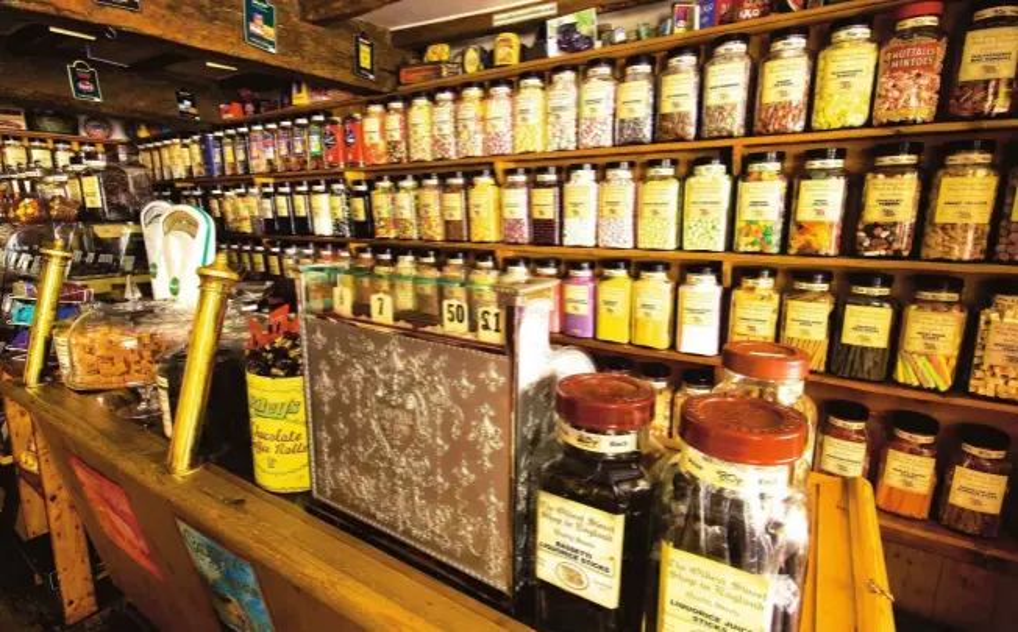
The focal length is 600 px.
Prompt: Let me check the distance from the clear glass jar with red lid seen at [976, 482] to the brass pole seen at [200, 365]. [meters] Format: JSON
Response: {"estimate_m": 1.64}

Prompt: Distance of the paper label on jar seen at [580, 548] relative to the jar lid seen at [743, 429], in meters? Format: JSON
Response: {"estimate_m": 0.19}

Prompt: Answer this for the image: the clear glass jar with red lid seen at [976, 482] closer to the camera than the paper label on jar seen at [580, 548]? Format: JSON
Response: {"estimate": false}

Prompt: I'd like the distance from the camera to the brass pole seen at [200, 365]. [meters] Format: JSON
Response: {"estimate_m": 0.85}

Prompt: What distance separates the jar lid seen at [743, 429] from the camera, in meters? Format: JSON
Response: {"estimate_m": 0.52}

Prompt: Tell me how far into the scene the large glass jar seen at [962, 203] sits, measured from the camera. [meters] Format: JSON
Response: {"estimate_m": 1.29}

Prompt: How much extra depth does the spot at pixel [697, 241] have over the spot at pixel [278, 387], in meters? Format: JSON
Response: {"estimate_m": 0.77}

